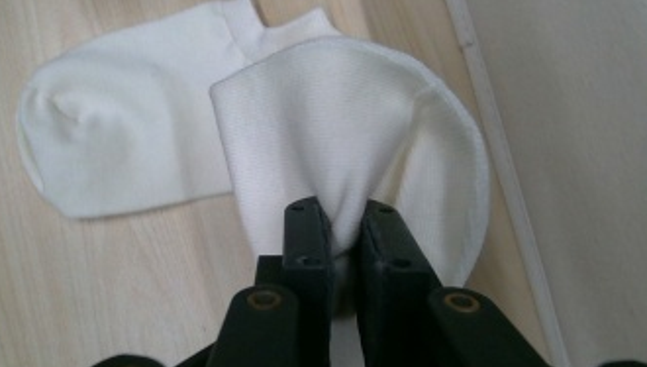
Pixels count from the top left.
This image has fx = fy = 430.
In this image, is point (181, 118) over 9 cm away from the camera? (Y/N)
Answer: Y
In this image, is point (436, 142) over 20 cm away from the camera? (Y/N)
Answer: N
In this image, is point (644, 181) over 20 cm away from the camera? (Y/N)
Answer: N
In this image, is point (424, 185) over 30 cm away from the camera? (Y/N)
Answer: N
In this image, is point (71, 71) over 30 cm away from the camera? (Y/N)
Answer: N
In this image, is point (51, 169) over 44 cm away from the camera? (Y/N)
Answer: N
